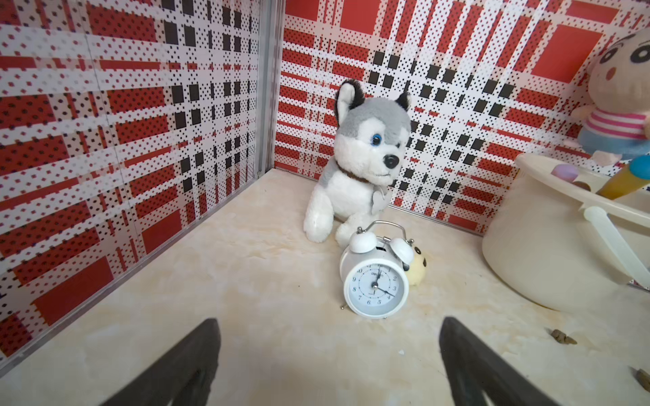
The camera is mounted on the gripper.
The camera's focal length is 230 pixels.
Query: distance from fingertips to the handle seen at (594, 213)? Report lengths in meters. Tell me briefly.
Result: Around 0.359 meters to the handle seen at (594, 213).
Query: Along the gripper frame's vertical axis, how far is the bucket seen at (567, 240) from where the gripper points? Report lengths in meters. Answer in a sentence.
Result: Move 0.094 meters down.
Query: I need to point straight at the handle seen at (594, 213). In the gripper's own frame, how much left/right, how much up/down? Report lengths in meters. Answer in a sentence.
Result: Move the gripper 0.313 meters right and 0.045 meters down.
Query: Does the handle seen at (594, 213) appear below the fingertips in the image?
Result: No.
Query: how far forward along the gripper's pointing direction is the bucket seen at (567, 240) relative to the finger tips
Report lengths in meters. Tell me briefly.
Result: 0.188 meters more.
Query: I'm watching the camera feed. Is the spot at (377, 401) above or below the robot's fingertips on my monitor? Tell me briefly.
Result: In the picture, the spot at (377, 401) is below the robot's fingertips.
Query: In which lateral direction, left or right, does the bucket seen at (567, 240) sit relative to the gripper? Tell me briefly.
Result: Right, judging by the image.
